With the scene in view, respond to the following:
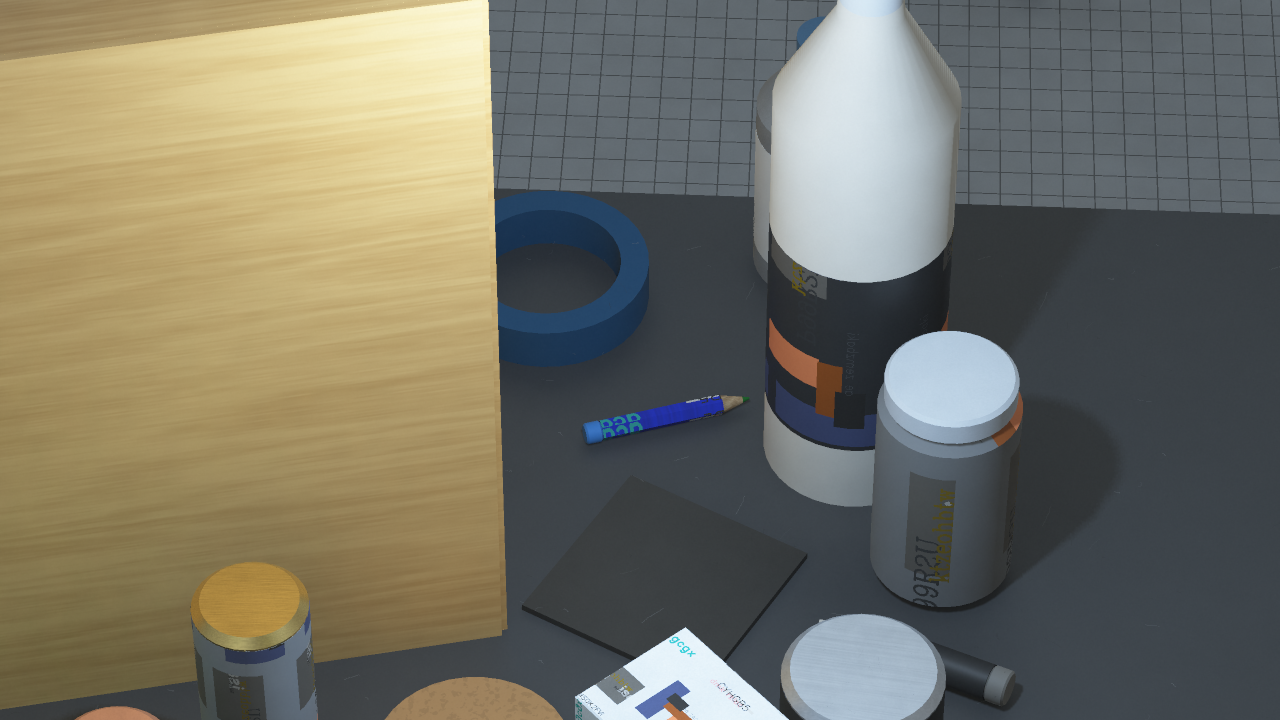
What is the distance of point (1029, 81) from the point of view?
394.4cm

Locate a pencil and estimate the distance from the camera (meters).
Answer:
(659,417), 2.383 meters

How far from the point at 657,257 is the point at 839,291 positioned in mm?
244

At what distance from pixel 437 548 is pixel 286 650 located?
0.454ft

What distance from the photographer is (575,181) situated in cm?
386.0

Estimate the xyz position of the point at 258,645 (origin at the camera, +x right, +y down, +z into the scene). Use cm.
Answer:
(-16.9, 12.7, 211.6)

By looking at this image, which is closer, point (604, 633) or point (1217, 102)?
point (604, 633)

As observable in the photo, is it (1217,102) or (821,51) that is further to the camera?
(1217,102)

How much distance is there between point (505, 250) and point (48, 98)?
515 mm

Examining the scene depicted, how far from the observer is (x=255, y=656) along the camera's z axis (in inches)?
83.41

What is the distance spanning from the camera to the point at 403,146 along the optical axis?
2056 mm

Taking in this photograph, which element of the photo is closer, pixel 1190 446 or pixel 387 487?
pixel 387 487

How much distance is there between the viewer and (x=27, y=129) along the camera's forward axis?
2.008 meters

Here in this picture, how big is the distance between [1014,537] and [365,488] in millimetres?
340

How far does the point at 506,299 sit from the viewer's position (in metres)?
2.455

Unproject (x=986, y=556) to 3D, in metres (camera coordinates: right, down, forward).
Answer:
(0.166, 0.094, 2.282)

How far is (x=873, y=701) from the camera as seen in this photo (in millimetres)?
2121

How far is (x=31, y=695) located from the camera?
2.259 metres
